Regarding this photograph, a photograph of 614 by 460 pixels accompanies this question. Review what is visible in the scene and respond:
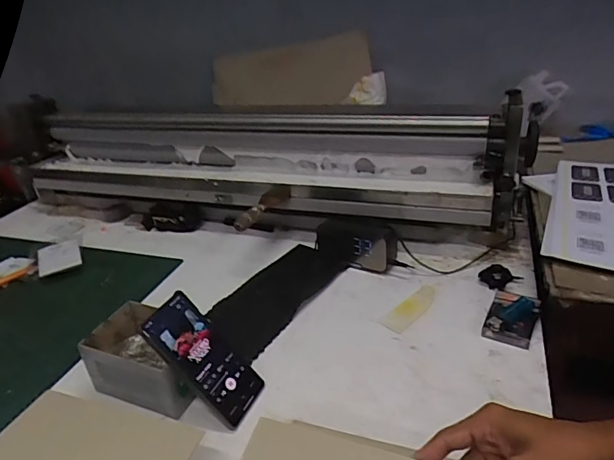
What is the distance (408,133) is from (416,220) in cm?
15.6

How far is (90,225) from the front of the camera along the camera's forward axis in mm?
1120

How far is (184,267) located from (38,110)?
0.703 m

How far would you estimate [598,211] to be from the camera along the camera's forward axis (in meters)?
0.714

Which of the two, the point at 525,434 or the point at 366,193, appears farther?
the point at 366,193

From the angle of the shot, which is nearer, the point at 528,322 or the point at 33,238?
the point at 528,322

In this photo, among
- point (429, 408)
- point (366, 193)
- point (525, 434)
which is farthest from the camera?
point (366, 193)

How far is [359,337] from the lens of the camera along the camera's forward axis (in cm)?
64.6

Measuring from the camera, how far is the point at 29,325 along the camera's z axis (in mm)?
738

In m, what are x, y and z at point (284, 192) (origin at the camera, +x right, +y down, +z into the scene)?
(-0.045, -0.074, 0.895)

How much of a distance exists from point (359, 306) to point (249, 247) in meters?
0.314

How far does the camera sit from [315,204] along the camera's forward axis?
865 millimetres

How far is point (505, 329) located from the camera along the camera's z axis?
1.989ft

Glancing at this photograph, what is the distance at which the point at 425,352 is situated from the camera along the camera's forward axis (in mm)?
609

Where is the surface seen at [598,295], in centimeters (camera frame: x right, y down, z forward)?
(35.8, 8.0, 55.9)

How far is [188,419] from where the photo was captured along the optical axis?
538 mm

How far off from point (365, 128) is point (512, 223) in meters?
0.315

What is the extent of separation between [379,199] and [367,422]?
1.313ft

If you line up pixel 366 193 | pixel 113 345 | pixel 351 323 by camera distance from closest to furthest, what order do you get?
pixel 113 345
pixel 351 323
pixel 366 193

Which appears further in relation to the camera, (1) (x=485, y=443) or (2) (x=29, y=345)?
(2) (x=29, y=345)

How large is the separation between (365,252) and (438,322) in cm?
18.3

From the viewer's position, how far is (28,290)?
32.90 inches

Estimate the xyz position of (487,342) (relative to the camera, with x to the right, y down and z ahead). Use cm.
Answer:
(24.4, 15.2, 61.7)
